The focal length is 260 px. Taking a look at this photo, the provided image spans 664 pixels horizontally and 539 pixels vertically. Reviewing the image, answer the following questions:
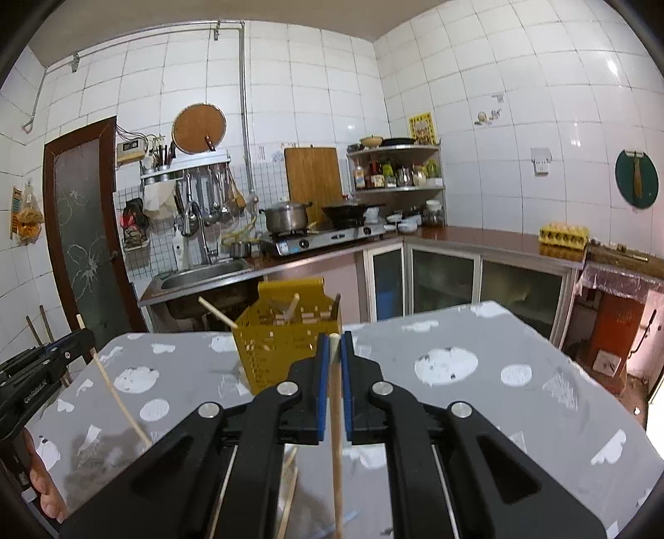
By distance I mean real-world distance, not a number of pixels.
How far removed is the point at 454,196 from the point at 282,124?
138.5cm

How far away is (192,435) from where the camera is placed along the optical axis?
50mm

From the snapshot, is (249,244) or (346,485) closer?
(346,485)

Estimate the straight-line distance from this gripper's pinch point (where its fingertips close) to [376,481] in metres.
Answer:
0.208

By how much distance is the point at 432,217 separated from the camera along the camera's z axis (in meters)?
1.834

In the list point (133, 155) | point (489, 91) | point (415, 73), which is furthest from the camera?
point (415, 73)

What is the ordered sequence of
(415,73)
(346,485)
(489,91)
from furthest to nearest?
(415,73), (489,91), (346,485)

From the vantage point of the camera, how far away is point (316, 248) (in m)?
1.339

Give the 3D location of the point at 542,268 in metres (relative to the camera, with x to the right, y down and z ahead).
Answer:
(0.909, -0.016, 0.835)

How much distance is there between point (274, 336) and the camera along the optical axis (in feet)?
1.077

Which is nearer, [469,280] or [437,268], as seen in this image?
[469,280]

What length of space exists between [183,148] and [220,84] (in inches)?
21.59

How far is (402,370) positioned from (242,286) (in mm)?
990

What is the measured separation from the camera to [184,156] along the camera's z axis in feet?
4.208

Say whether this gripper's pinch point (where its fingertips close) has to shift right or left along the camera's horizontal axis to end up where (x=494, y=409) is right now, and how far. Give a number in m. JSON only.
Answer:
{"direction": "right", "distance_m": 0.218}

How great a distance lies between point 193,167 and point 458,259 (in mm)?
1622

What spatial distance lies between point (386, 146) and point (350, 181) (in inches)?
16.23

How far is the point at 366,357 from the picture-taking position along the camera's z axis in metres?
0.436

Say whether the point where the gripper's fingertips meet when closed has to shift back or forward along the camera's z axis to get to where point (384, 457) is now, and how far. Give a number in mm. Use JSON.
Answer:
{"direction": "forward", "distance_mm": 105}

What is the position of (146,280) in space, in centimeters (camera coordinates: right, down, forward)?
(-119.2, 5.3, 131.5)

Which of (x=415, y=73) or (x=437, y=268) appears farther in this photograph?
(x=415, y=73)

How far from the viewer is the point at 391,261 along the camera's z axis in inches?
61.41

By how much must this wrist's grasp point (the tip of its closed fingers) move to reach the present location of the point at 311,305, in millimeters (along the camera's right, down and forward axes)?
(-35, 15, 263)

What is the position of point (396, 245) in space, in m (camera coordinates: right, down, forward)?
(0.395, -0.165, 1.550)

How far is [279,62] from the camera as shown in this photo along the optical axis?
1449 millimetres

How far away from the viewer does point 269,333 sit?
328mm

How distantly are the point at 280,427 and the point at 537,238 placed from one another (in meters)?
1.655
